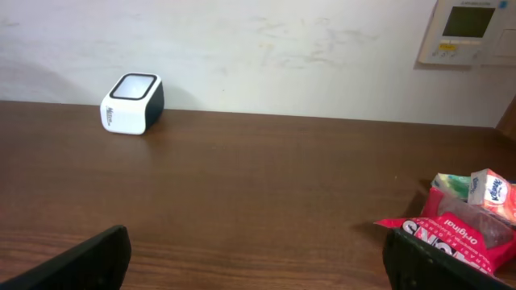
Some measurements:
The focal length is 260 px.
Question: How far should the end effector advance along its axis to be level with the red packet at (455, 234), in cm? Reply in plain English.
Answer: The red packet at (455, 234) lies ahead of the gripper tips, along the gripper axis, by 13.0cm.

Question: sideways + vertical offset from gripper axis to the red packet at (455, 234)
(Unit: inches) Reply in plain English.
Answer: The in-plane displacement from the gripper axis to the red packet at (455, 234) amounts to 7.9in to the right and 4.7in down.

